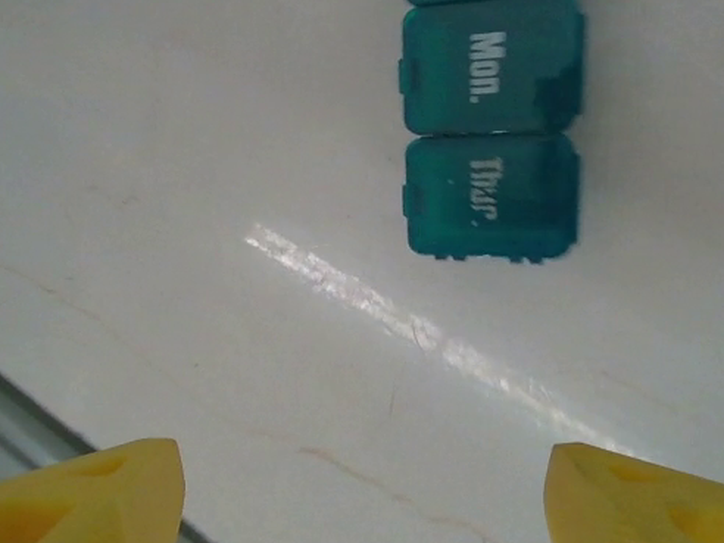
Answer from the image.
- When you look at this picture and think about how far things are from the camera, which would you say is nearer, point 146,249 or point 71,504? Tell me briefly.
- Depth-wise, of point 146,249 and point 71,504, the nearer is point 71,504.
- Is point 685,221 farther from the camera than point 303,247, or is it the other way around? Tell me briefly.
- Out of point 685,221 and point 303,247, the one further from the camera is point 303,247.
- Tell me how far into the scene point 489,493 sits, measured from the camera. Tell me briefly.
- Seen from the camera, point 489,493 lies at a depth of 18 centimeters.
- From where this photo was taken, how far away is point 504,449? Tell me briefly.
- From the lens, point 504,449 is about 17 centimeters away.
